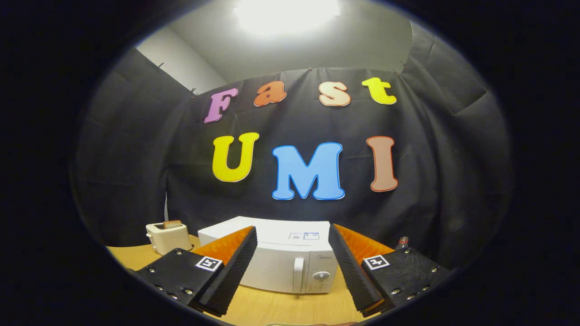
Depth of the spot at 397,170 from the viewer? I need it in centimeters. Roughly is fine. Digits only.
59
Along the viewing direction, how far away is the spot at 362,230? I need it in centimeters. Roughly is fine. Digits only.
58
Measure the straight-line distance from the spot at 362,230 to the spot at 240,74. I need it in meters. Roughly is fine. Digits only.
2.62
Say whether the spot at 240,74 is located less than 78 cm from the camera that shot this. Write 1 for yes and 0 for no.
0
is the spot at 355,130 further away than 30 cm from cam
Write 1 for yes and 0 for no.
1
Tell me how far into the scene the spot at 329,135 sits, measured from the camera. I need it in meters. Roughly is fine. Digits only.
0.69
